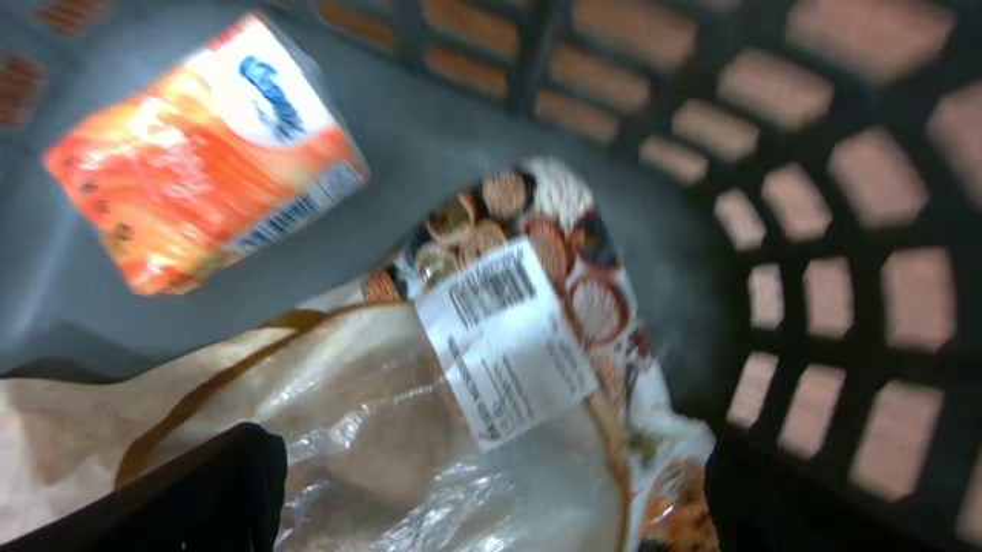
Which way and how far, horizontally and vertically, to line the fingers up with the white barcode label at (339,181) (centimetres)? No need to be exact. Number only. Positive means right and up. (-5, 3)
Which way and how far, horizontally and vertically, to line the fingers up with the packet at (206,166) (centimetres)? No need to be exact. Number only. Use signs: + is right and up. (-8, 4)
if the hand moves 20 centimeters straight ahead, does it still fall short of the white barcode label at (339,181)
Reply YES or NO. NO
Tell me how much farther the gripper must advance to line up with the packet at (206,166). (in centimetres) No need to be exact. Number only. 7
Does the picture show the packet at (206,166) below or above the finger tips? above
